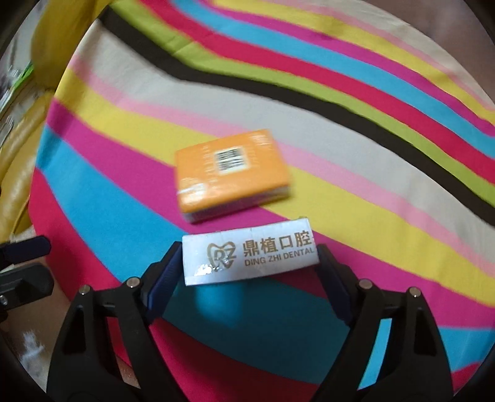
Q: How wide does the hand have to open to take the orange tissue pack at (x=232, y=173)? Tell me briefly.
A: It measures about 70 millimeters.
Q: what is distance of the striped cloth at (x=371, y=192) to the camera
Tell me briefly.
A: 140 millimeters, roughly.
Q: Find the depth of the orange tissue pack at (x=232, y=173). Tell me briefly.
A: The orange tissue pack at (x=232, y=173) sits about 114 millimeters away.
